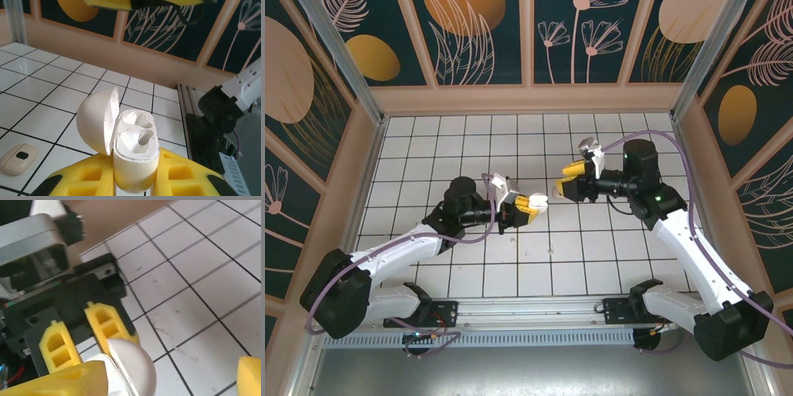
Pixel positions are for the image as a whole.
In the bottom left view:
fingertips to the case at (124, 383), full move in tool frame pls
Approximately 0.025 m to the left, 0.054 m down and 0.042 m forward.

